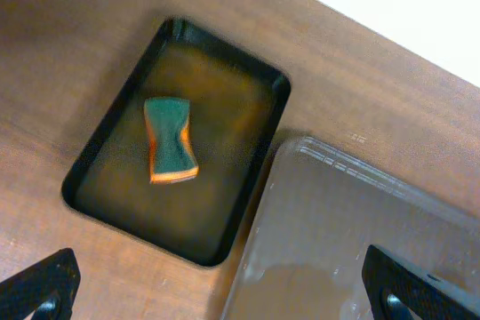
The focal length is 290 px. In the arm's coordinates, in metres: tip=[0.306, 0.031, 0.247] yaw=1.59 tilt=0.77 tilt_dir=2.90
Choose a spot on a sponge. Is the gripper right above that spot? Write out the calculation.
Sponge: pixel (173, 167)
Where the gripper would land: (167, 249)
Offset right in the image ≈ 0.000 m
Offset up in the image ≈ 0.091 m
Image right, in the arm's axes = (cos(yaw), sin(yaw)) = (cos(1.59), sin(1.59)) = (-0.019, 1.000)
Image up, in the arm's axes = (-sin(yaw), cos(yaw)) = (-1.000, -0.019)
Move = offset right × image right + offset up × image up = 0.000 × (-0.019, 1.000) + 0.091 × (-1.000, -0.019) = (-0.091, -0.002) m
Goal = tip + move = (0.306, 0.031) + (-0.091, -0.002) = (0.215, 0.029) m
Distance to move = √((-0.091)² + (-0.002)²) = 0.091 m
Lined up (within 0.02 m)? 0.091 ≥ 0.02, so no
